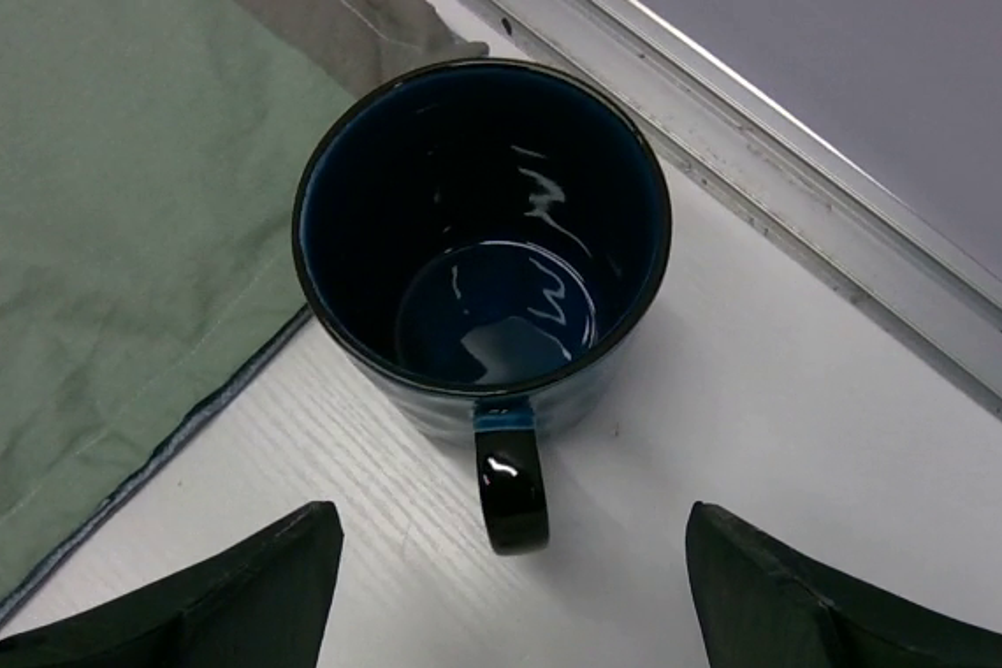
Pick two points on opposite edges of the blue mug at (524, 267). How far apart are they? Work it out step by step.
Physical size ≈ 8.2 cm
Opposite edges: (375, 382), (659, 163)
Size in pixels = √((659 − 375)² + (382 − 163)²) = 359 px
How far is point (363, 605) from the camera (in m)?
0.222
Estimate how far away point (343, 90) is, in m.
0.262
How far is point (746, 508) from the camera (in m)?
0.228
